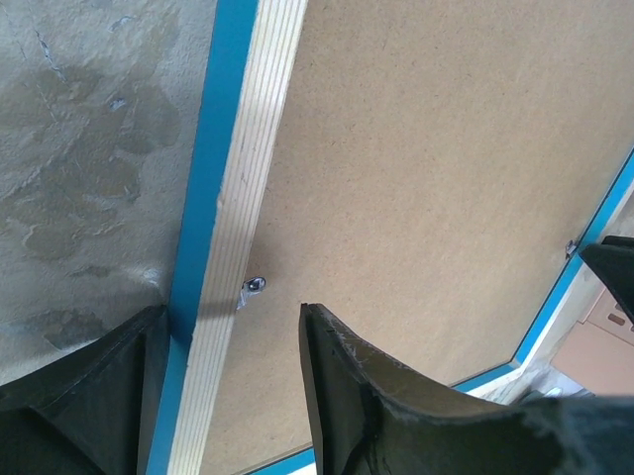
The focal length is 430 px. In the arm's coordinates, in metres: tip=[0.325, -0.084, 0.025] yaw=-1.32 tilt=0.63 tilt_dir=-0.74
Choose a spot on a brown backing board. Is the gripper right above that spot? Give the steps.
Brown backing board: pixel (469, 111)
Going straight down, the gripper lands at: (233, 310)
Error right in the picture: about 0.122 m
Error up in the picture: about 0.056 m
Picture right, in the arm's axes = (cos(yaw), sin(yaw)) = (cos(-1.32), sin(-1.32)) = (0.248, -0.969)
Picture up, in the arm's axes = (-sin(yaw), cos(yaw)) = (0.969, 0.248)
Move = error right * picture right + error up * picture up = 0.122 * (0.248, -0.969) + 0.056 * (0.969, 0.248) = (0.085, -0.104) m
Target = tip + move = (0.325, -0.084) + (0.085, -0.104) = (0.410, -0.188) m
Distance to move = sqrt(0.085^2 + (-0.104)^2) = 0.134 m
Lined up (within 0.02 m)? 0.134 >= 0.02, so no
